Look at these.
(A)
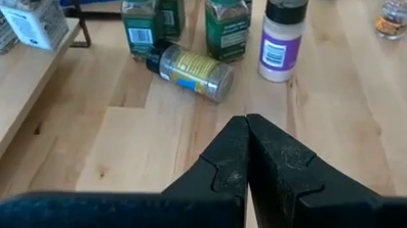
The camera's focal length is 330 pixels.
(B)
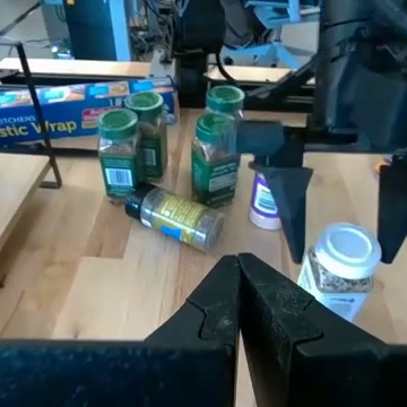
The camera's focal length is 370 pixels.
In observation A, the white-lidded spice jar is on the left.
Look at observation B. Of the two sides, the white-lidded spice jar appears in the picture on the right.
